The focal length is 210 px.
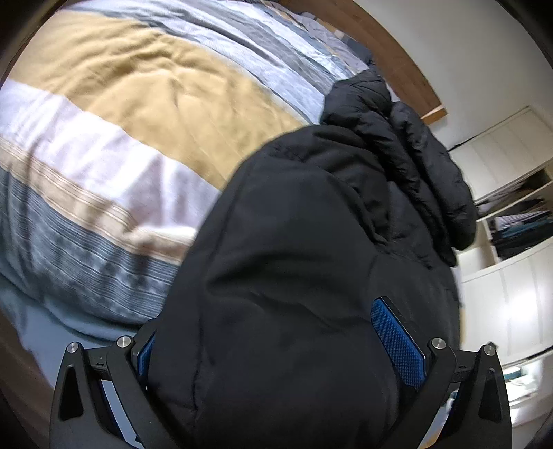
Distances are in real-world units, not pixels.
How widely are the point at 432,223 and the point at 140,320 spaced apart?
1.165 ft

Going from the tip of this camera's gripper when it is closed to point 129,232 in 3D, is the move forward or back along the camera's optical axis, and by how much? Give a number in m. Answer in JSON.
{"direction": "back", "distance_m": 0.036}

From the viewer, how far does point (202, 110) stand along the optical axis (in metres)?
0.161

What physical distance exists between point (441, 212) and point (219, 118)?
32.0cm

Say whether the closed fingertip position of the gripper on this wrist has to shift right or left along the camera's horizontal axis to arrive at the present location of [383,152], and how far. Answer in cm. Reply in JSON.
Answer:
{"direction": "right", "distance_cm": 13.8}

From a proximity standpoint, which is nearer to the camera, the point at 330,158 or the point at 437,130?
the point at 330,158

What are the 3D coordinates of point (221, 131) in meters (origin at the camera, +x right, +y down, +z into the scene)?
(-0.052, -0.092, 0.166)

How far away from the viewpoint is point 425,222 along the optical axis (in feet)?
0.854

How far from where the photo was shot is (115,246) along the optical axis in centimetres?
8.9

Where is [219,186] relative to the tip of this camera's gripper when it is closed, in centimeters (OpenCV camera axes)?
(-4.2, -6.9, 1.1)

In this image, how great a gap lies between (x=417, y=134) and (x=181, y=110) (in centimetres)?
32.0

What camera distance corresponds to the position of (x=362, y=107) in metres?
0.260

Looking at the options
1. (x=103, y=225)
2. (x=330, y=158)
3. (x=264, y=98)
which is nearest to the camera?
(x=103, y=225)

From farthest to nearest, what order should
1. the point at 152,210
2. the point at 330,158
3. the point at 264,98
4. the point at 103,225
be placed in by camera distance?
1. the point at 264,98
2. the point at 330,158
3. the point at 152,210
4. the point at 103,225

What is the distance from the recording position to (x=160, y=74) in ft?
0.461

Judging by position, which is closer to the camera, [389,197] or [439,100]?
[389,197]

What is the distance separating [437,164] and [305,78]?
0.973ft

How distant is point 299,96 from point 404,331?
0.328 metres

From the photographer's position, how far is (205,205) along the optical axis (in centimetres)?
13.4

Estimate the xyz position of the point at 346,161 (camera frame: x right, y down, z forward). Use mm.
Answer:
(56, -63, 168)

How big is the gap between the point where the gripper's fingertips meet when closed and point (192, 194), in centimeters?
8.4

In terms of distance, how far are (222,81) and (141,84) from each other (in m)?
0.091

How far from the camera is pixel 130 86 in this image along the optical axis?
0.384 feet

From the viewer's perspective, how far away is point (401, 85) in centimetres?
133.5

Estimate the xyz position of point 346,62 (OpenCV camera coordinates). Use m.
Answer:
(0.459, -1.202, 1.065)

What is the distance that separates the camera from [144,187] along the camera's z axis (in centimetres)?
10.9

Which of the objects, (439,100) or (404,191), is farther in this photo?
(439,100)
